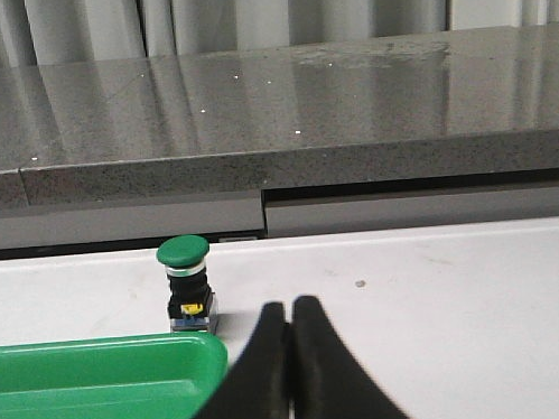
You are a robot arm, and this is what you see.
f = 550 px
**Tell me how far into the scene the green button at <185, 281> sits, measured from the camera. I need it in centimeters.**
Roughly 39.7 centimeters.

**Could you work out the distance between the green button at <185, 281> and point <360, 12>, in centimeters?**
approx 86.0 centimeters

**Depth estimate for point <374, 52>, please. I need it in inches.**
It's about 36.5 inches away.

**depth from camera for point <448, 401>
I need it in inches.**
The depth is 13.9 inches.

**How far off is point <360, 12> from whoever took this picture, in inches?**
43.1 inches.

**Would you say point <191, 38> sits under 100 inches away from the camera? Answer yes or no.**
Yes

